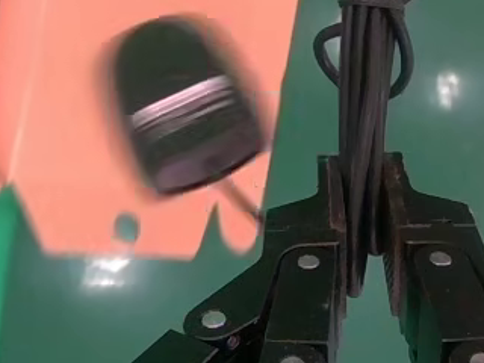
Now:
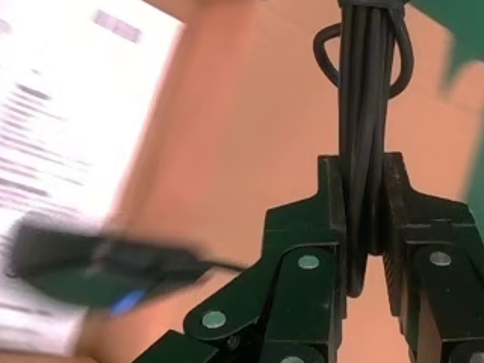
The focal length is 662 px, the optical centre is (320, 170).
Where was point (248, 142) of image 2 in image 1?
out of view
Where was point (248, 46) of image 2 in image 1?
out of view
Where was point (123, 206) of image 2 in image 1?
out of view
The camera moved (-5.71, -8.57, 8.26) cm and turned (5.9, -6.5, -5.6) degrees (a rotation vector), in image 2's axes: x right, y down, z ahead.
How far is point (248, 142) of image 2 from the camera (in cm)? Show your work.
Same point in image 1: out of view, so can't triangulate
Depth ≈ 39.0 cm
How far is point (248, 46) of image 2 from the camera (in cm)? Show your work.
Same point in image 1: out of view, so can't triangulate
Depth ≈ 38.1 cm
